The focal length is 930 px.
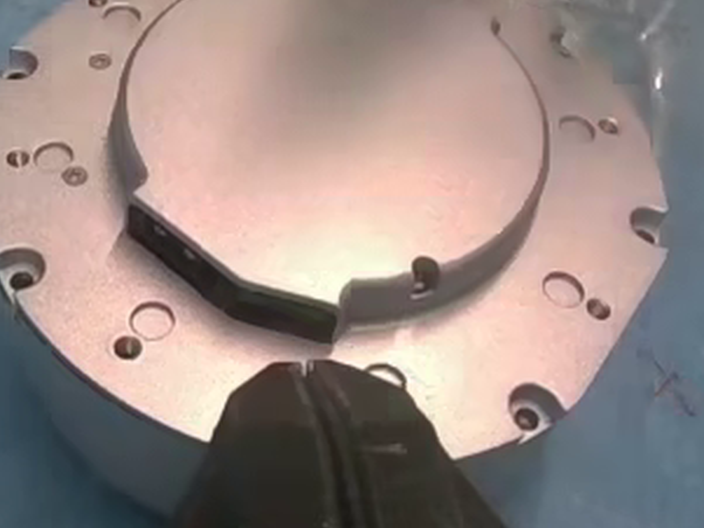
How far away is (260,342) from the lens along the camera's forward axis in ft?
0.348

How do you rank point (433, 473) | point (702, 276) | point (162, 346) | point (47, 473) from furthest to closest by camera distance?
point (702, 276), point (47, 473), point (162, 346), point (433, 473)

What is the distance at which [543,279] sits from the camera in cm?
11.9

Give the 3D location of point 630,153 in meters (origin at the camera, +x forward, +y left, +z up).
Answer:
(0.133, -0.037, 0.015)

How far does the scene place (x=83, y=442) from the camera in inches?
4.62

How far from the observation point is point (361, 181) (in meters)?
0.114

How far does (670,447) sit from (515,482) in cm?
2.7

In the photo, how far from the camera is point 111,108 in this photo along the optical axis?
121mm

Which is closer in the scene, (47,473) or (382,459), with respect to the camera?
(382,459)

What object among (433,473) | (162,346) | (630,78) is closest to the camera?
(433,473)

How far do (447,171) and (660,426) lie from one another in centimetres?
6.2

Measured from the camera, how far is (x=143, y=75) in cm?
11.7

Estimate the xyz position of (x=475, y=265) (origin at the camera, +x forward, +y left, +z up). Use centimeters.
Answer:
(11.4, -1.4, 0.0)

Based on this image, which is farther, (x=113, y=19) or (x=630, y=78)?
(x=630, y=78)

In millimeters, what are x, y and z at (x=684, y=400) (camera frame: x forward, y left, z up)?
(156, -53, -22)

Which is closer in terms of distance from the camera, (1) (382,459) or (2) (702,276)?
(1) (382,459)

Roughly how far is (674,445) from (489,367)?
0.054 metres

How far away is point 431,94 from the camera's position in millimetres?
125

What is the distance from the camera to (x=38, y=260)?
10.7 cm

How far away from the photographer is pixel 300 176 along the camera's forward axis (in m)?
0.113

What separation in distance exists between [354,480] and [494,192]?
0.055 m
